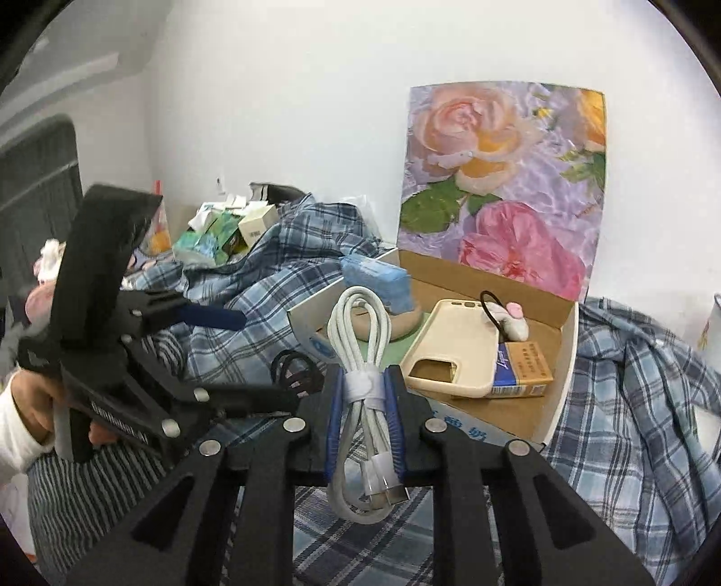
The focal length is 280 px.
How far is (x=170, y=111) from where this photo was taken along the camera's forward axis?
1055mm

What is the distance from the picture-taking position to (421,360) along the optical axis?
22.8 centimetres

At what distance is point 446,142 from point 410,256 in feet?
0.581

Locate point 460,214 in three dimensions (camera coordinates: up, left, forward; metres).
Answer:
(0.120, -0.140, 0.347)

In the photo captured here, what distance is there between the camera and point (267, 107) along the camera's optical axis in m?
0.583

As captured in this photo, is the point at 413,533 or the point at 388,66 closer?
the point at 413,533

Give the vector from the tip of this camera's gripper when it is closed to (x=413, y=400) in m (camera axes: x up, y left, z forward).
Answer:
(0.001, -0.019, -0.035)

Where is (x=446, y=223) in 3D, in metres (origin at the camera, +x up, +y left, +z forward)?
(0.111, -0.125, 0.365)

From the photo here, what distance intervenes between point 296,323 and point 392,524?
18.7 centimetres

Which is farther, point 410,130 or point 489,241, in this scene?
point 410,130

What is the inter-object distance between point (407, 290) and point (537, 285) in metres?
0.185

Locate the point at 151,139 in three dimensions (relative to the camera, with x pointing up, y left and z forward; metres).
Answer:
(1.324, 1.690, 1.481)

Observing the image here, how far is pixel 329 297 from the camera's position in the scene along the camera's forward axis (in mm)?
292

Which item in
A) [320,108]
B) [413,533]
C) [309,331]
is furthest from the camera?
[320,108]

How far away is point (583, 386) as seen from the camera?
0.182 meters

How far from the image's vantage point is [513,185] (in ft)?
0.932

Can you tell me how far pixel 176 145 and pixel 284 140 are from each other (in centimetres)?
112.8

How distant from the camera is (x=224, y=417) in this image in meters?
0.113

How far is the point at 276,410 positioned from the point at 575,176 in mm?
370

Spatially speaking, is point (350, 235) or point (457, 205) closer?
point (457, 205)

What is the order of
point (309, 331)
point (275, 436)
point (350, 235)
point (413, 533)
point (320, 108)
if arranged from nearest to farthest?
point (275, 436), point (413, 533), point (309, 331), point (350, 235), point (320, 108)

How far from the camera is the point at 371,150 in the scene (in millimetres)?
457

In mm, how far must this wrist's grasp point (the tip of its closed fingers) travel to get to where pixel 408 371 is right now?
94

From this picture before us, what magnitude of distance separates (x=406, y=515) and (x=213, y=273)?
42.3cm

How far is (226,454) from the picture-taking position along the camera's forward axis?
65 millimetres

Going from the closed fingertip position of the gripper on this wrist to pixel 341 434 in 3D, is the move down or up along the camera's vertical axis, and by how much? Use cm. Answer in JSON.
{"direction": "down", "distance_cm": 1.8}

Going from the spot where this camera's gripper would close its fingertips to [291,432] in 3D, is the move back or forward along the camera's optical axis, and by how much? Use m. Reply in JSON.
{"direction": "back", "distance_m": 0.056}
